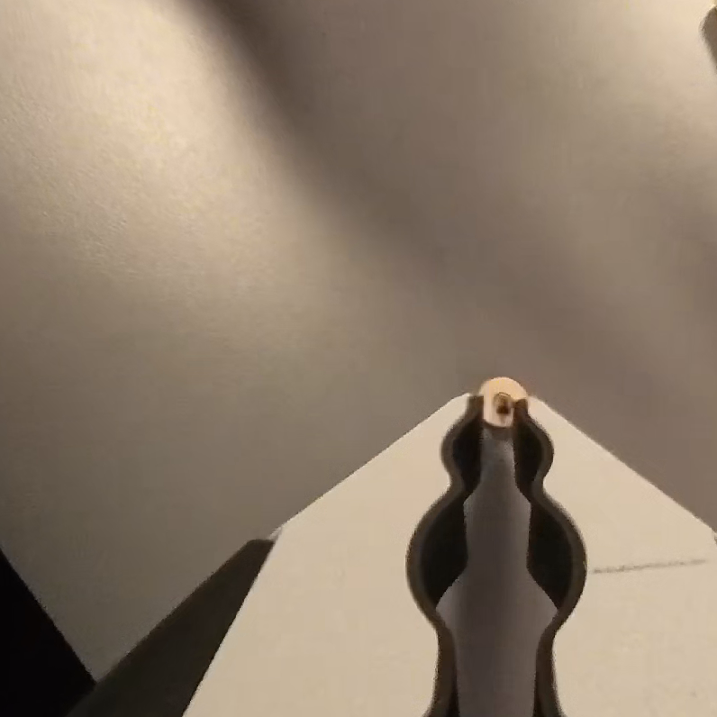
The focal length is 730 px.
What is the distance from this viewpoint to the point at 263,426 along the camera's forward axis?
164 mm

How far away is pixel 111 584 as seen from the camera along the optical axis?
15.6cm

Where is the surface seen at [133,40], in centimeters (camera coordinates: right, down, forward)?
(-4.9, -7.2, 20.1)

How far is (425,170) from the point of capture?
18.1 centimetres

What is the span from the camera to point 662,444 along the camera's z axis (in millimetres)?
151

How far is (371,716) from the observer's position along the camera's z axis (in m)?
0.07

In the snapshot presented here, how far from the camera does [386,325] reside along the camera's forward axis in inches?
6.64

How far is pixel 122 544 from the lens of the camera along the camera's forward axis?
159 millimetres

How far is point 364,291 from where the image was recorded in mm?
172

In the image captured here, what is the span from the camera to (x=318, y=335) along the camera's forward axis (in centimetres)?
17.0
